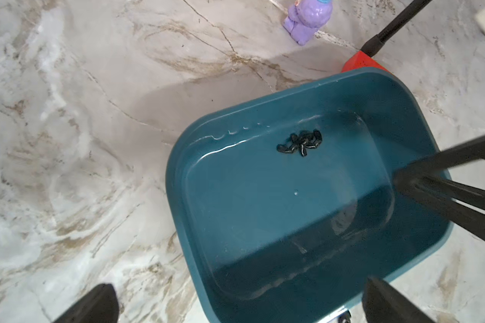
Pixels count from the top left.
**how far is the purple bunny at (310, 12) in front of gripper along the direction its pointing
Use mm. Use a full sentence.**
The forward offset of the purple bunny at (310, 12) from the gripper's fingertips along the gripper's pointing direction is 225 mm.

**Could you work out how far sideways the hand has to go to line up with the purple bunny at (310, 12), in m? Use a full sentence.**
Lining my fingers up with the purple bunny at (310, 12) takes a sideways move of 0.070 m right.

